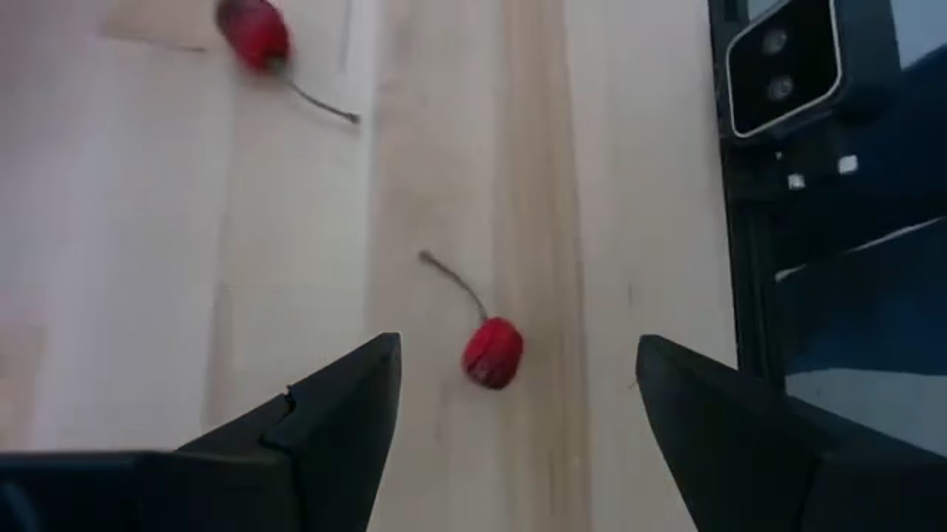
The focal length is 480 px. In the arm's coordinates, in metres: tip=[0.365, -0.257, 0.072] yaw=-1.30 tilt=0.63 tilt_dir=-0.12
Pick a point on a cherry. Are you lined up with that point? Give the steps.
Cherry: pixel (491, 352)
Spot straight below the gripper: (473, 361)
Offset right in the image ~ 0.005 m
Offset up in the image ~ 0.003 m
Image right, in the arm's axes = (cos(yaw), sin(yaw)) = (cos(-1.30), sin(-1.30)) = (0.267, -0.964)
Image up, in the arm's axes = (-sin(yaw), cos(yaw)) = (0.964, 0.267)
Move = offset right * image right + offset up * image up = 0.005 * (0.267, -0.964) + 0.003 * (0.964, 0.267) = (0.004, -0.004) m
New position = tip + move = (0.365, -0.257) + (0.004, -0.004) = (0.369, -0.261) m
Distance to move = sqrt(0.004**2 + (-0.004)**2) = 0.006 m
Lined up (within 0.02 m)? 0.006 < 0.02, so yes
